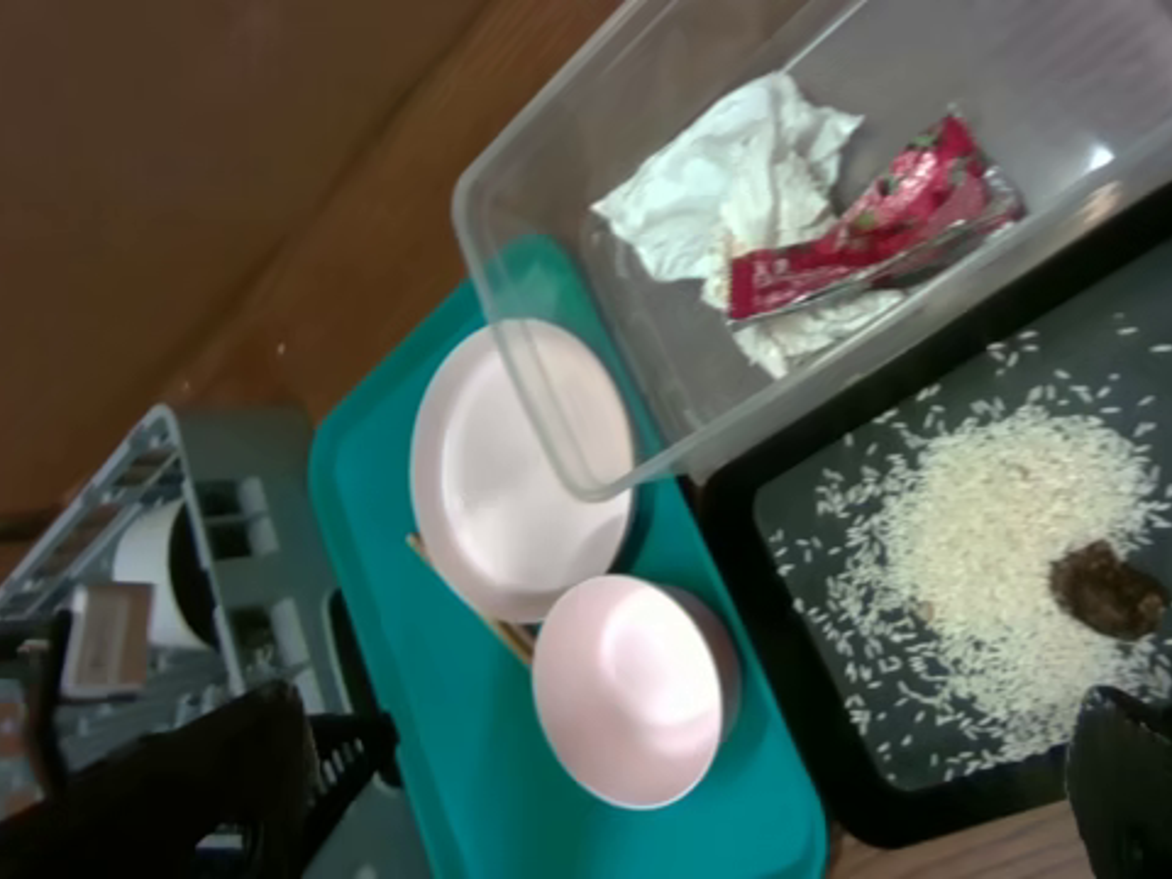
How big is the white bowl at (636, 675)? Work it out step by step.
True span ~ 11.9 cm
Opposite edges: (636, 579), (636, 806)
Span in pixels = 806 - 579 = 227 px
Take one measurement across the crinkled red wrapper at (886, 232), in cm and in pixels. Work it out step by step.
True span ~ 11.5 cm
Opposite edges: (766, 314), (988, 163)
Span in pixels = sqrt((988 - 766)**2 + (314 - 163)**2) = 268 px
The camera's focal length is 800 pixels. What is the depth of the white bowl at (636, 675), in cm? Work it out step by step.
Distance = focal length * true span / span in pixels = 800 * 11.9 / 227 = 41.9 cm
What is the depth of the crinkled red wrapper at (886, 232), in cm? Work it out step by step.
Distance = focal length * true span / span in pixels = 800 * 11.5 / 268 = 34.3 cm
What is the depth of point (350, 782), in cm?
30.9
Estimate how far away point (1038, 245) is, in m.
0.320
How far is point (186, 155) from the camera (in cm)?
54.7
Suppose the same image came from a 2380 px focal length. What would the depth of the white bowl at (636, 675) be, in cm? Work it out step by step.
Distance = focal length * true span / span in pixels = 2380 * 11.9 / 227 = 124.8 cm
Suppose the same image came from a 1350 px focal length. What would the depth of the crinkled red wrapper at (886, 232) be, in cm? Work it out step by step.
Distance = focal length * true span / span in pixels = 1350 * 11.5 / 268 = 57.9 cm
